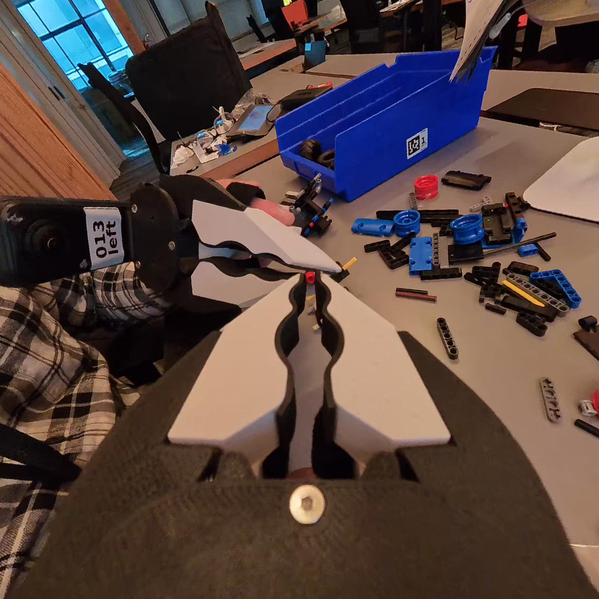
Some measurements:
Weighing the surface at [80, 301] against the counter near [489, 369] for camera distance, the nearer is the counter near [489, 369].
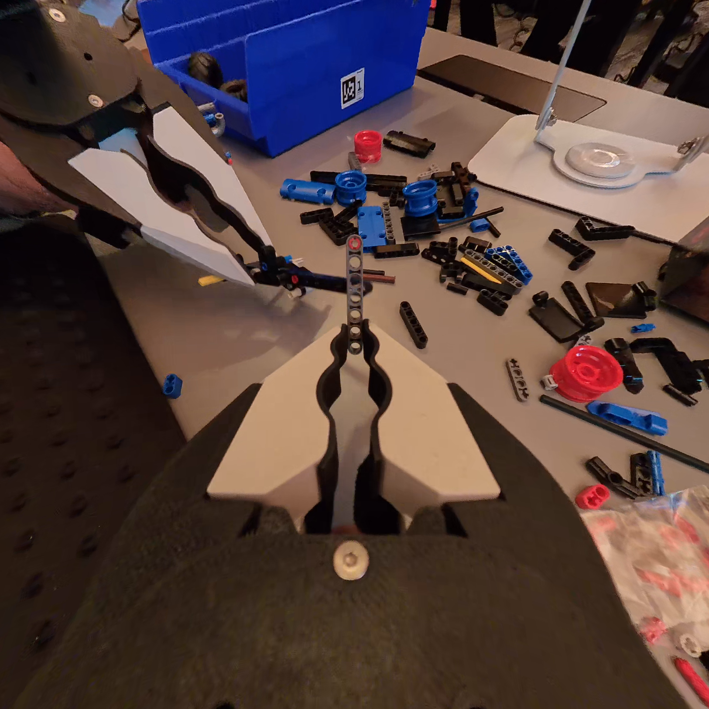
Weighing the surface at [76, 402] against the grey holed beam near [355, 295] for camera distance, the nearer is the grey holed beam near [355, 295].
